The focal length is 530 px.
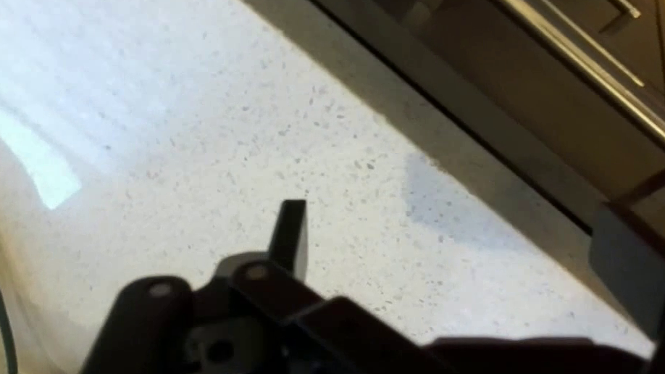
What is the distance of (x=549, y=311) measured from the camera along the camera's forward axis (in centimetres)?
26.1

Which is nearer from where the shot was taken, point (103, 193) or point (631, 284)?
point (631, 284)

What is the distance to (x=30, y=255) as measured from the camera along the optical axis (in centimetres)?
47.0

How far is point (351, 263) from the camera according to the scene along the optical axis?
30.1 centimetres

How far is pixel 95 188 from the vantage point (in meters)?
0.365

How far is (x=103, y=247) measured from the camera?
1.347 ft

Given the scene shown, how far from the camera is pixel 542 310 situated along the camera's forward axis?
263mm

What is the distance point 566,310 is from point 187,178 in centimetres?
21.7

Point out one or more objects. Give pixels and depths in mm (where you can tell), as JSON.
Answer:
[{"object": "bench", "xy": [228, 101], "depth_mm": 266}, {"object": "bar handle", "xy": [590, 67]}]

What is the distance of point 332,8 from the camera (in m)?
0.266

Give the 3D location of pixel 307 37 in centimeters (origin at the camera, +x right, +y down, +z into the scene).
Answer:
(-1.1, -6.8, 23.7)

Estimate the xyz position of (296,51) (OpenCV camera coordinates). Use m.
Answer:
(-0.016, -0.059, 0.231)

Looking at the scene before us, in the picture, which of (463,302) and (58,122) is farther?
(58,122)

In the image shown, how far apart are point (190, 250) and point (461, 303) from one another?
18.3 centimetres

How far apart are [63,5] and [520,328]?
0.948 ft

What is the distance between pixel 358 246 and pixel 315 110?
0.084 meters

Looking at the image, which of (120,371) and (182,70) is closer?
(120,371)

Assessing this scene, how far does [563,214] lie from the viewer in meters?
0.266
